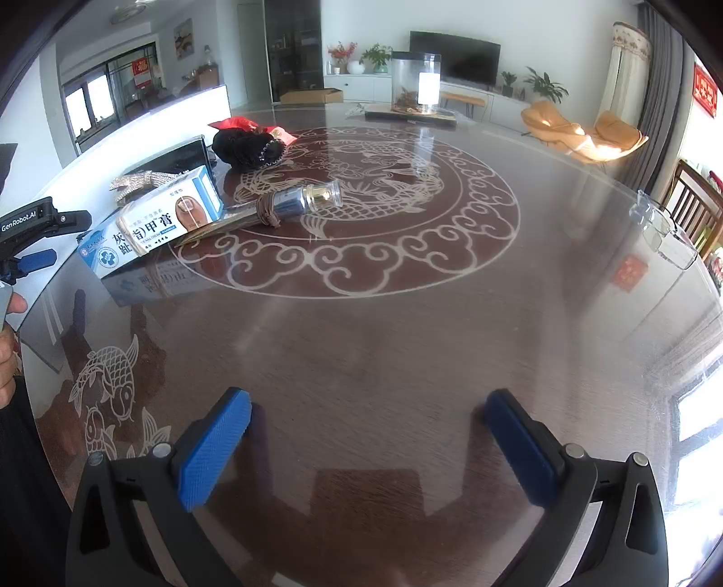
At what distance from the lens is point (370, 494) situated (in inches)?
3.54

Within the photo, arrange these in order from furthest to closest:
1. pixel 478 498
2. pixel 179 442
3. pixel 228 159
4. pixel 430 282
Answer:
pixel 228 159 > pixel 430 282 > pixel 478 498 > pixel 179 442

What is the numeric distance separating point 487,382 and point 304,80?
368.0 centimetres

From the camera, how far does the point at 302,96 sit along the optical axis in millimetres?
2248

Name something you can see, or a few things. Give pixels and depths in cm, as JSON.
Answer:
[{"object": "glossy bench", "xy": [407, 325], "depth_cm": 13.7}, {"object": "blue-and-white carton", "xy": [159, 221], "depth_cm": 15.4}]

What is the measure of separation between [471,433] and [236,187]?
0.280 m

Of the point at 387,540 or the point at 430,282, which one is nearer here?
the point at 387,540

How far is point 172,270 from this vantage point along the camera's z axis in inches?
6.48

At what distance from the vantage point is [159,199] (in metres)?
0.143

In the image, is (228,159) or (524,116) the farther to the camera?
(524,116)

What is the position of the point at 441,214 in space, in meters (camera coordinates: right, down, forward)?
(0.057, -0.073, 0.198)

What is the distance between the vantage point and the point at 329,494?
8.9cm

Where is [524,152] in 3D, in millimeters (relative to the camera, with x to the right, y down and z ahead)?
(244, -242, 327)

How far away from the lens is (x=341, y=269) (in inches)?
6.34

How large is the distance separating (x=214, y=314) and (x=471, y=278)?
0.499 feet

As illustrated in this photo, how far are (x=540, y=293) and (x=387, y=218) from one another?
0.385 ft

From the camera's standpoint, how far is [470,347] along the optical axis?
0.424 ft

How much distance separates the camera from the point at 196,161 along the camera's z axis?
0.211 meters
